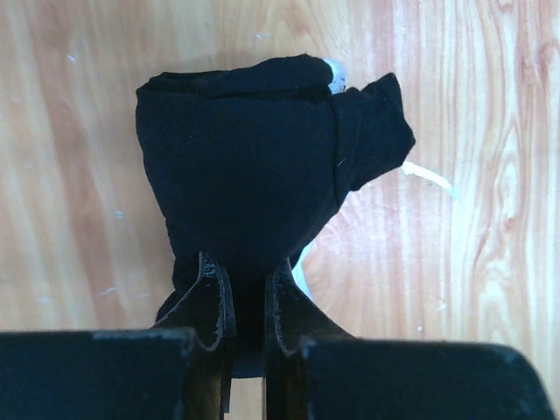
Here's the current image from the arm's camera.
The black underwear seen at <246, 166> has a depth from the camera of 10.5 centimetres.
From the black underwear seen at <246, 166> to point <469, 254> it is 12.7 centimetres.
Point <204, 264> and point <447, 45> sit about 13.6 centimetres from each other.
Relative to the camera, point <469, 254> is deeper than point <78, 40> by 2.7 centimetres.
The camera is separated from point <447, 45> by 16.4 centimetres.
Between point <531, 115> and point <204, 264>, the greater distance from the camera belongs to point <531, 115>.
